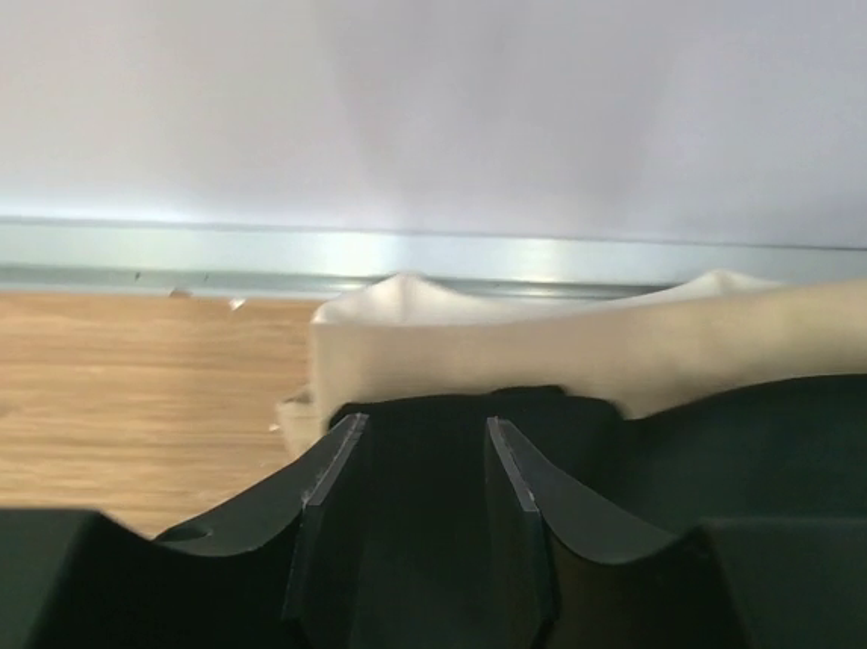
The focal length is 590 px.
How far left/right must the TCP travel to sit in line with the black shirt seen at (766, 439)?
A: left: 10 centimetres B: right: 10 centimetres
-> B
How far left/right must the TCP travel to sit in line with the tan shirt seen at (554, 341)?
A: right: 5 centimetres B: left: 5 centimetres
-> A
Report the distance the tan shirt seen at (554, 341) lies ahead of the fingertips along the gripper's heading.
A: 10 centimetres B: 22 centimetres C: 14 centimetres D: 6 centimetres
-> D
Depth to the black shirt seen at (766, 439), please.
A: 18 centimetres B: 32 centimetres
-> A
